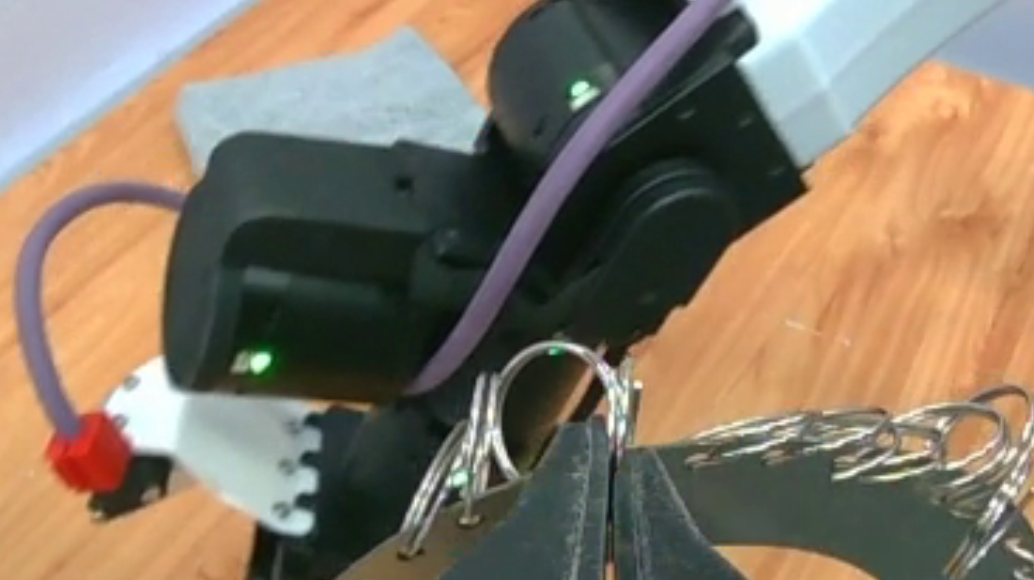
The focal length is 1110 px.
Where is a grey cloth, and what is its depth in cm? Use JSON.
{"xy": [393, 91], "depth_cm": 78.4}
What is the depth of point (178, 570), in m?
0.560
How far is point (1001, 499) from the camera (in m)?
0.166
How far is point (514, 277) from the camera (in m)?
0.284
